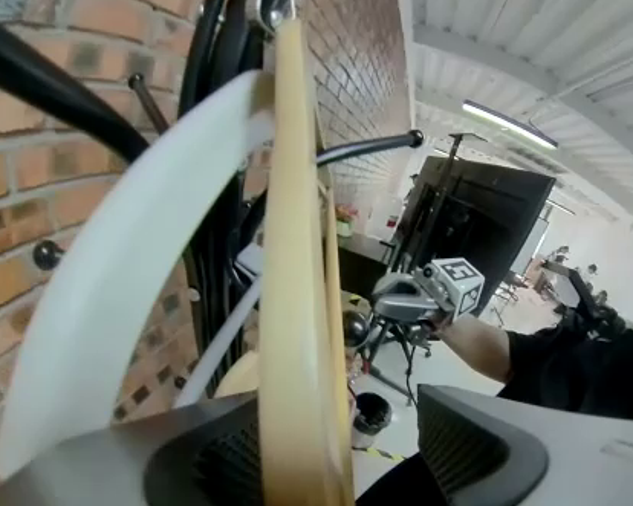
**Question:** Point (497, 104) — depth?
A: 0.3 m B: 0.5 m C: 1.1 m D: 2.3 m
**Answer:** D

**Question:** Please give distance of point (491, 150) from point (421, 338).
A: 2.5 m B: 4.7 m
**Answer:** B

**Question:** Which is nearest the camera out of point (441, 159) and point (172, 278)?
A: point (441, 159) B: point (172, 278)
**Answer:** B

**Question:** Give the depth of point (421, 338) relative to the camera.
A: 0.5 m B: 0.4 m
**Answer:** B

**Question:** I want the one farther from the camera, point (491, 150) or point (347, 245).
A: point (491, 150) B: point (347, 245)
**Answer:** A

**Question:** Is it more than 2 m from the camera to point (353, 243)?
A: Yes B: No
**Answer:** B

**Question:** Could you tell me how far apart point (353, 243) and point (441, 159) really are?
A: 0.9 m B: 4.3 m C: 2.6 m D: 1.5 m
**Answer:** A

